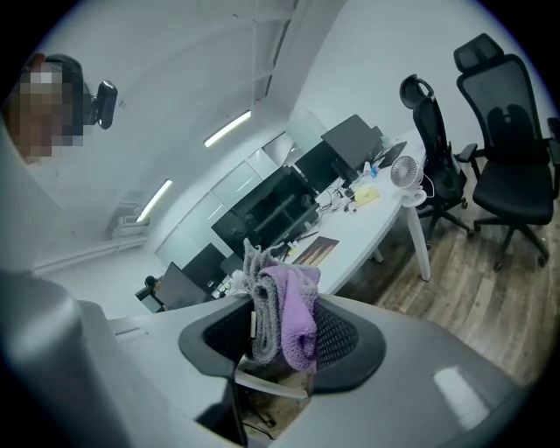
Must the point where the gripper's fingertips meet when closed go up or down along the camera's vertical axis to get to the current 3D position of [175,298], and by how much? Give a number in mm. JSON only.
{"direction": "down", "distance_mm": 435}

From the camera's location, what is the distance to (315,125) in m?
2.619

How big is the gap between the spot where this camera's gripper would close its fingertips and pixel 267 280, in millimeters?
27

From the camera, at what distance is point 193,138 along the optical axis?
2.511m

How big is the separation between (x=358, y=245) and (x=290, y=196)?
1.716 ft

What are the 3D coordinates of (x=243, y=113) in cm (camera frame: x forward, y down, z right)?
(227.0, -242.1, -77.2)

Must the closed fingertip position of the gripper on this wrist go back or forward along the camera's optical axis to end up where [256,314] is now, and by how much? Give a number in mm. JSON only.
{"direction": "back", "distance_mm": 23}

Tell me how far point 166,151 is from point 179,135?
0.501m

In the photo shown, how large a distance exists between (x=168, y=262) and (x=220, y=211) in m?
2.075

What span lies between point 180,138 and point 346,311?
374.8 cm

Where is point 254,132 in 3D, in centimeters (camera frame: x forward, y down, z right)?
(314.0, -256.5, -69.9)

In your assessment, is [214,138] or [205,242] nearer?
[214,138]

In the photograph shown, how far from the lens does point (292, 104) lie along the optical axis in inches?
102.88

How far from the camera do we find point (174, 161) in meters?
2.601

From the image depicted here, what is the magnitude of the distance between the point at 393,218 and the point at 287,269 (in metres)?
0.563

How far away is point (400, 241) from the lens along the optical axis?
1.036 m

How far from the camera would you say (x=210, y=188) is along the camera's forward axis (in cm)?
303.0

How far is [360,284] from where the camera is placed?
1.063 meters

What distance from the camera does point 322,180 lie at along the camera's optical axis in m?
1.164

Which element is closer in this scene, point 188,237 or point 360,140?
point 360,140

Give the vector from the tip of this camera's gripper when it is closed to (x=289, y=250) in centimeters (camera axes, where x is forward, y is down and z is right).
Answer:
(79.6, 11.6, 7.2)

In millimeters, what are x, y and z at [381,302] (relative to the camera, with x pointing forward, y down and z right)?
(789, 590, 791)

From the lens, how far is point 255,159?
3.243 meters

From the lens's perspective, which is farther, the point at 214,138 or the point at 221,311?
the point at 214,138

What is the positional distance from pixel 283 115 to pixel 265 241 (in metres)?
4.027

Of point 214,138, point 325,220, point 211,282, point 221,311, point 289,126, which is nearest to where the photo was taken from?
point 221,311

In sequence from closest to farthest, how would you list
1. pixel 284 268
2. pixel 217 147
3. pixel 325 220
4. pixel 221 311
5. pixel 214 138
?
1. pixel 221 311
2. pixel 284 268
3. pixel 325 220
4. pixel 214 138
5. pixel 217 147
